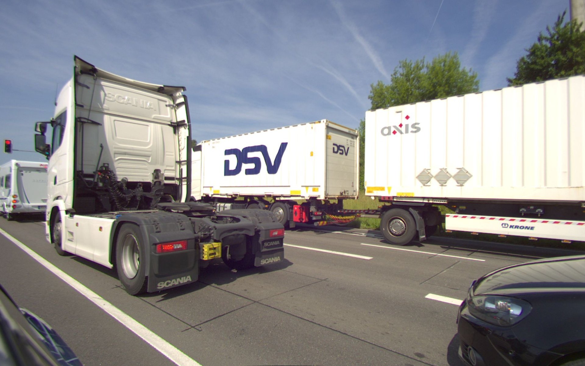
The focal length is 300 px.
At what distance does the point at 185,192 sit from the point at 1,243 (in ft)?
17.3

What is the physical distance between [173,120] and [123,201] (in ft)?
7.62

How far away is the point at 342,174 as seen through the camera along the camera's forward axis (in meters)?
10.00

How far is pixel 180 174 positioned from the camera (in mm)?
7806

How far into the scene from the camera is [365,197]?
11193 millimetres

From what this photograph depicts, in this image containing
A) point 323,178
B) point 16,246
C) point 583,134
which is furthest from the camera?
point 323,178

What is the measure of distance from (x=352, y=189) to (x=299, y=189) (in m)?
1.94

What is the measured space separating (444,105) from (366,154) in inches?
146

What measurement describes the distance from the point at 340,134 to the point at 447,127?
323cm

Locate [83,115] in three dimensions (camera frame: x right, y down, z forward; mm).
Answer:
(-4278, -1358, 6356)

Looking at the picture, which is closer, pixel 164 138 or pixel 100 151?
pixel 100 151

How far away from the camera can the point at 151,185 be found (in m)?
7.36

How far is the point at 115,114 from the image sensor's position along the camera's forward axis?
22.5ft

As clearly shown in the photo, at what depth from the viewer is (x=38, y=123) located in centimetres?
699

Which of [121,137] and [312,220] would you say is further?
[312,220]

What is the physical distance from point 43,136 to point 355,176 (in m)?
9.01

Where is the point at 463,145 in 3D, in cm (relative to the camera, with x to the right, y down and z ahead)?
(449, -90, 775)

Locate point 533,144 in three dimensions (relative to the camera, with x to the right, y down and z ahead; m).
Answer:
(5.54, -0.83, 6.87)

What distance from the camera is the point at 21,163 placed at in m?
12.8

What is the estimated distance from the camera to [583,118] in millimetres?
6352

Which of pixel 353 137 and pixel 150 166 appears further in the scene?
pixel 353 137

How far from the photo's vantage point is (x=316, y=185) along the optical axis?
34.9 ft

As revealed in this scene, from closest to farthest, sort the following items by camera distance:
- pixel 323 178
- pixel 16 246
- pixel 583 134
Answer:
pixel 583 134 < pixel 16 246 < pixel 323 178
